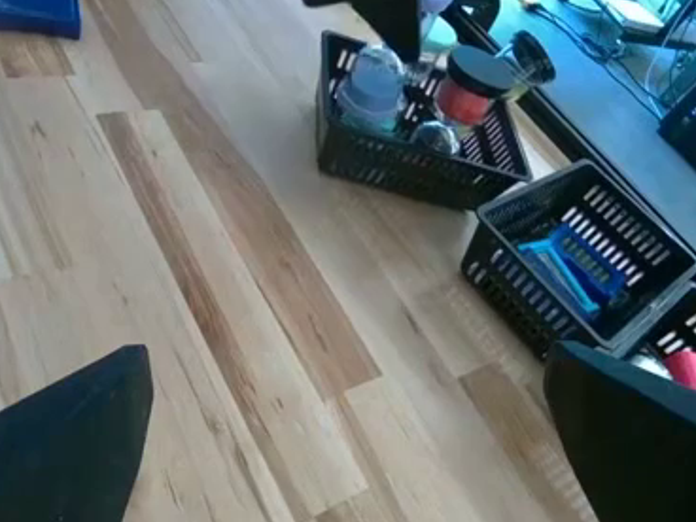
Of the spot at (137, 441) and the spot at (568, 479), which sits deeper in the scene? spot at (568, 479)
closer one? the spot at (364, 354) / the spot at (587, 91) spot at (364, 354)
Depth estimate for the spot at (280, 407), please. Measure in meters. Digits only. 0.313
